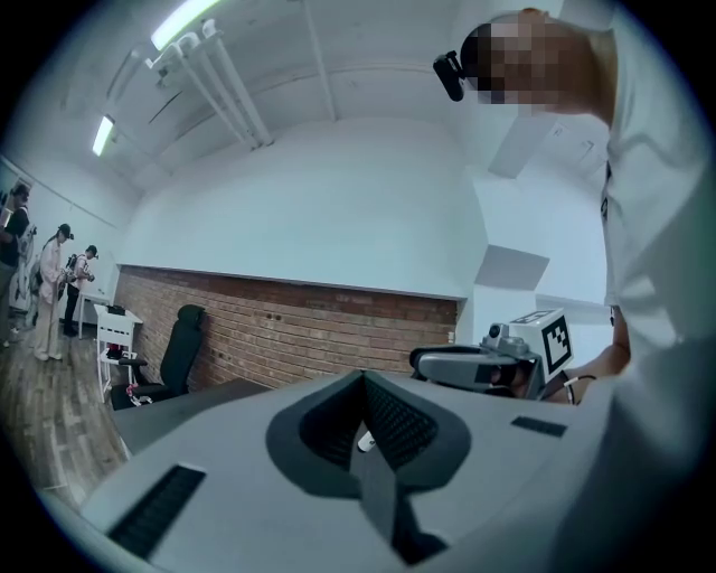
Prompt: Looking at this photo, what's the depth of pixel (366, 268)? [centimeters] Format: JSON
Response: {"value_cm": 86.6}

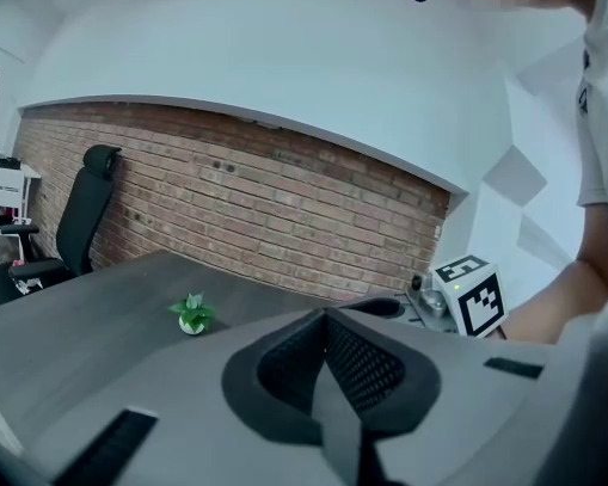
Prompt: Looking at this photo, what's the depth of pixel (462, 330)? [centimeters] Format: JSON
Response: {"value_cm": 12.7}

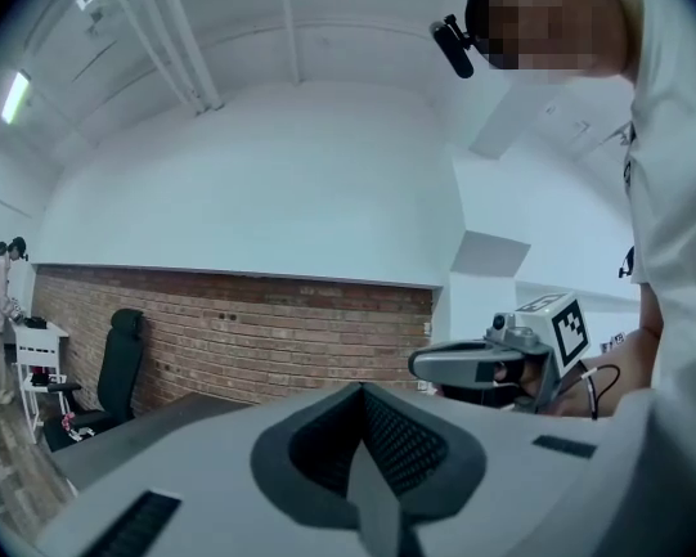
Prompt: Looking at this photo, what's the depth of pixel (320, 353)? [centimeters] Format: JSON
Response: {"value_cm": 93.3}

